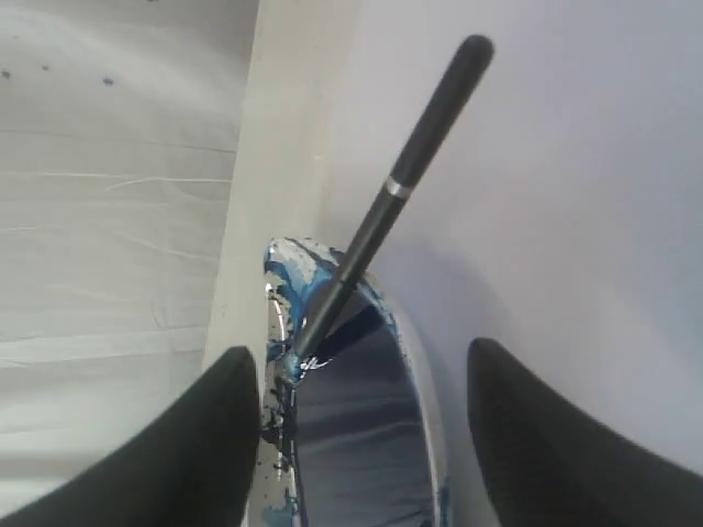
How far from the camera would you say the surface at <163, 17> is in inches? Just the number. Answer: 23.6
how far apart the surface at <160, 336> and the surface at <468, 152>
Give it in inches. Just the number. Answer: 34.0
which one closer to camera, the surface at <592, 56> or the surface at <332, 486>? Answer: surface at <592, 56>
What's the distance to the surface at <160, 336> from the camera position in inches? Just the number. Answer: 37.5
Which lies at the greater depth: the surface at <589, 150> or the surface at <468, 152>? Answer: surface at <468, 152>
